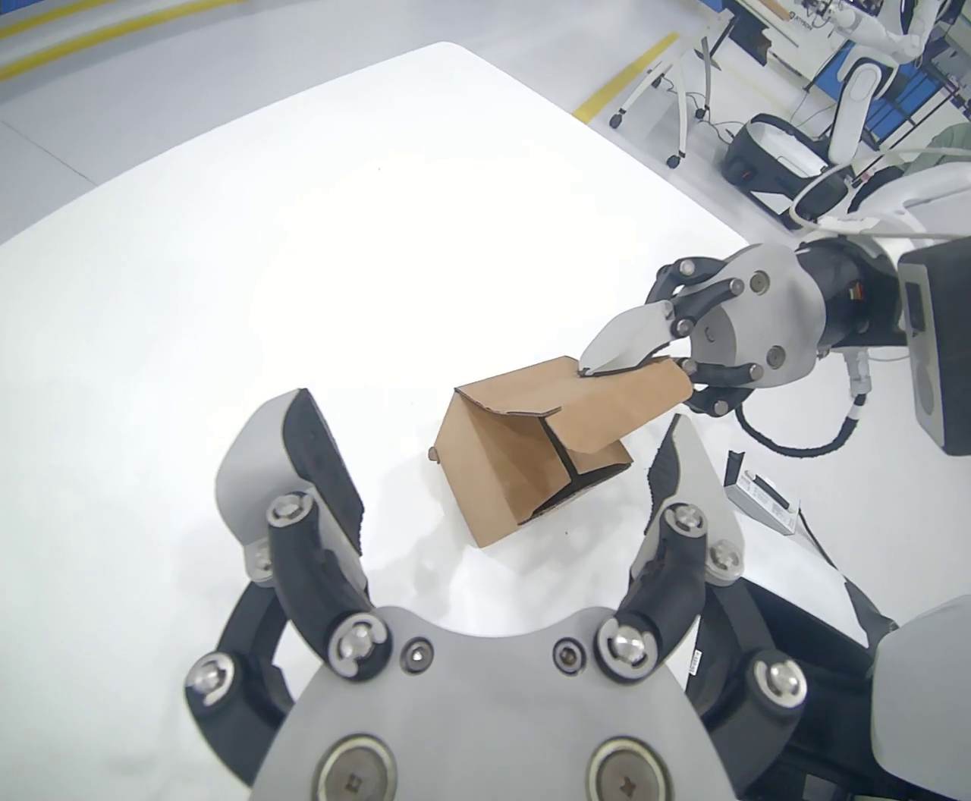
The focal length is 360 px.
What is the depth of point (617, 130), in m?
1.928
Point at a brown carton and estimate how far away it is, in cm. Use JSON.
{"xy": [497, 435], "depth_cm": 18.4}
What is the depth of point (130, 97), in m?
1.070
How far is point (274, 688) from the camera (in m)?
0.068
